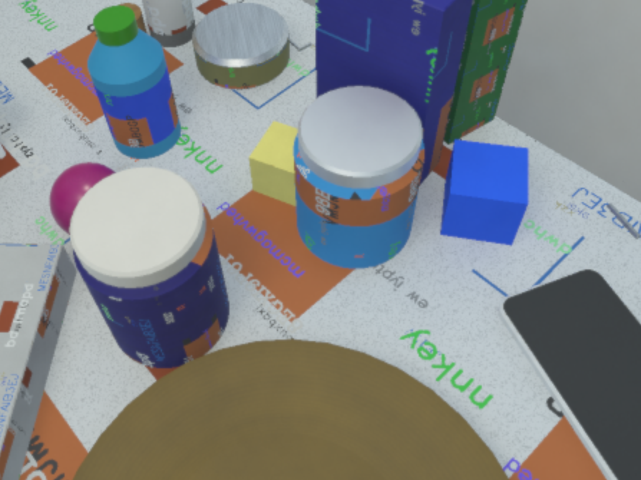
The vector from the bottle near [132, 85] to point [445, 106] has a length of 22.1 centimeters.
Of point [428, 466] and the bottle near [132, 85], the more remote from the camera is the bottle near [132, 85].
In camera coordinates, point [445, 106] has a depth of 47.9 centimeters.
